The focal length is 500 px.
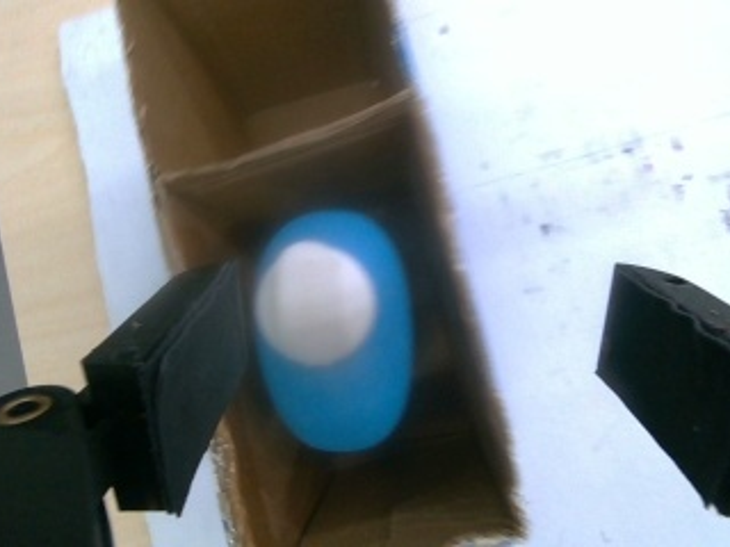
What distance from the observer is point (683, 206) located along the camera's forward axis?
0.32 metres

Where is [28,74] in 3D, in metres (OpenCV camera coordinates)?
(-0.261, -0.155, 0.387)

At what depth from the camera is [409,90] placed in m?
0.17

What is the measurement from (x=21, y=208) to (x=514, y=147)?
367mm

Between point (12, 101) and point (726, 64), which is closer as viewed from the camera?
point (726, 64)

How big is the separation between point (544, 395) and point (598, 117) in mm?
187

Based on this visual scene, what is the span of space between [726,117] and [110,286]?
1.429 ft

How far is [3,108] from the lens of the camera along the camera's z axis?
15.29 inches

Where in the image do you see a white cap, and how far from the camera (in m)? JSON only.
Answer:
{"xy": [313, 301], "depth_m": 0.135}

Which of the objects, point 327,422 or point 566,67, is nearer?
point 327,422

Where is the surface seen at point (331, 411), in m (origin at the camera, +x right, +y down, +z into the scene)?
(-0.010, 0.043, 0.155)

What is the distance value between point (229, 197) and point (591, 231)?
9.27 inches

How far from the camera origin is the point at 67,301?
1.208 feet

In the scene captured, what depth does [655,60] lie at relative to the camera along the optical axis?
12.83 inches

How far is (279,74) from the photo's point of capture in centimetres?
30.3

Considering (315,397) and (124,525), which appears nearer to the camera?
(315,397)

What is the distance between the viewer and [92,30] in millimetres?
374

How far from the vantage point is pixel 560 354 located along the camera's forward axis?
31.4cm
